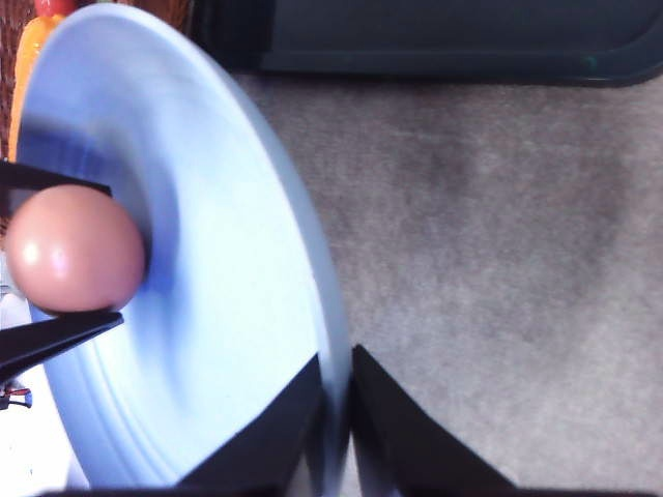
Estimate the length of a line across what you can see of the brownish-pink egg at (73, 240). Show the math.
Physical size ≈ 4.6 cm
Opposite edges: (70, 186), (78, 311)
Apparent size = sqrt((78 - 70)^2 + (311 - 186)^2) = 125 px
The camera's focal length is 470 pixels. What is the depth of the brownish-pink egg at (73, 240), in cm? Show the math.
Depth = focal length * physical size / apparent size = 470 * 4.6 / 125 = 17.3 cm
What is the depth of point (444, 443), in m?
0.08
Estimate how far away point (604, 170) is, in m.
0.17
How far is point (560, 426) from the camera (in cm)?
18.3
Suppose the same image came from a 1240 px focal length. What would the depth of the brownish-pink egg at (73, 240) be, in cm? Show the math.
Depth = focal length * physical size / apparent size = 1240 * 4.6 / 125 = 45.6 cm
